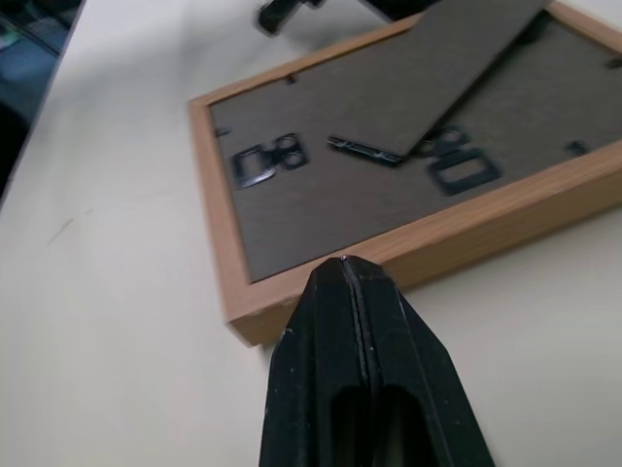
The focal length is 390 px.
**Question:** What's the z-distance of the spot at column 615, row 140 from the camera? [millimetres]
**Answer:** It's 116 millimetres away.

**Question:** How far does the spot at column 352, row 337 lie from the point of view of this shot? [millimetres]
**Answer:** 65 millimetres.

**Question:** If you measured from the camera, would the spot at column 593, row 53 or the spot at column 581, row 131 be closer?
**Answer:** the spot at column 581, row 131

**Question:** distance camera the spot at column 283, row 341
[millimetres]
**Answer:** Around 70 millimetres.

